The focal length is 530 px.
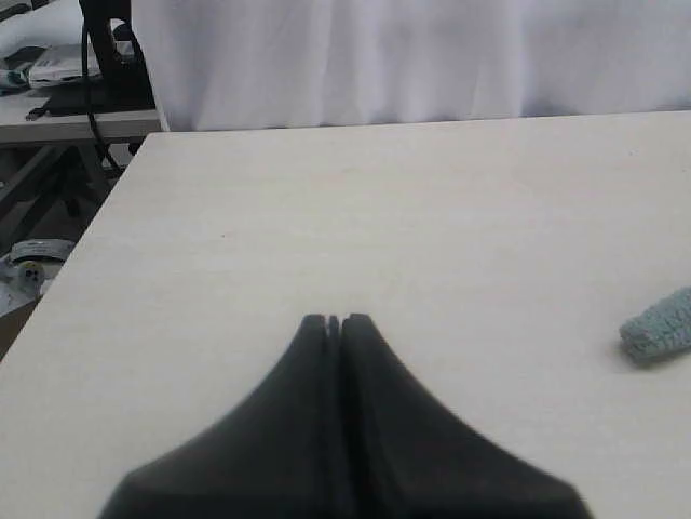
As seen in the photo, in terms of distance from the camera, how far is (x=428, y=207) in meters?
0.494

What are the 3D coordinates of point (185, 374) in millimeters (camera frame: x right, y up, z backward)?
(-102, -89, -343)

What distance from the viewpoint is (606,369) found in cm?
33.3

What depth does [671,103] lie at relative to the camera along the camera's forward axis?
65.1 cm

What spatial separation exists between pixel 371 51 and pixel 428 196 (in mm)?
193

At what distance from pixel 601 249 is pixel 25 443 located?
0.422 metres

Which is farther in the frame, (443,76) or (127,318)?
(443,76)

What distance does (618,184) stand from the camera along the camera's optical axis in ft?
1.682

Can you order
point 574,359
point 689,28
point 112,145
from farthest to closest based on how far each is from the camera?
1. point 112,145
2. point 689,28
3. point 574,359

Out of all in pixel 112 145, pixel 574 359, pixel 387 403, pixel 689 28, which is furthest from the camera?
pixel 112 145

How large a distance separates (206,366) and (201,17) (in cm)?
39.0

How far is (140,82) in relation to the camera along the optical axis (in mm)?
693

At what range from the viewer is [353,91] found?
0.618 meters

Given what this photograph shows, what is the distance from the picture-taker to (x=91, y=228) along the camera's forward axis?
485mm

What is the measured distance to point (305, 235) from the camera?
0.465m

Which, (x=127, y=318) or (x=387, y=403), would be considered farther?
(x=127, y=318)

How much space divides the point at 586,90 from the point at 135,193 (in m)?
0.525

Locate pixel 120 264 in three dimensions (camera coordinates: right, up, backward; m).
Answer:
(-0.184, -0.024, -0.441)

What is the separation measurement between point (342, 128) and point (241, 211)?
0.205m

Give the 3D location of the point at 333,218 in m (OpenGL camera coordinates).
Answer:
(-0.010, 0.015, -0.484)

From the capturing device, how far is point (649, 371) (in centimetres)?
33.0

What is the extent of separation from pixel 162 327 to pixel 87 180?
1.106m

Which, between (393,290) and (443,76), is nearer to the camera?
(393,290)
